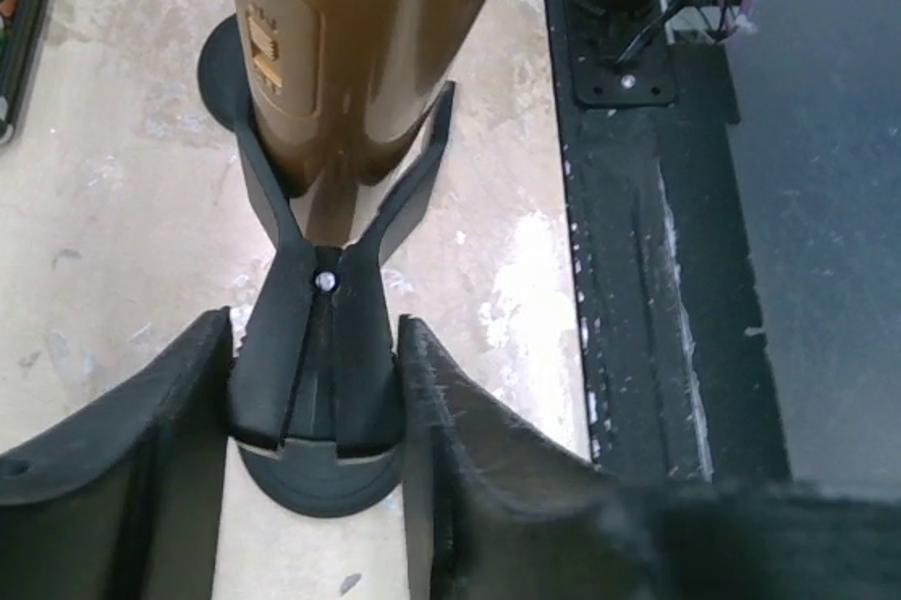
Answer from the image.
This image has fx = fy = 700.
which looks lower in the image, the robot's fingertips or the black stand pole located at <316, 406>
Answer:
the black stand pole located at <316, 406>
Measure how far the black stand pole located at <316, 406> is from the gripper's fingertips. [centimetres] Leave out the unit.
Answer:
2.6
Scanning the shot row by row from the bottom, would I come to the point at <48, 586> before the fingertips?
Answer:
yes
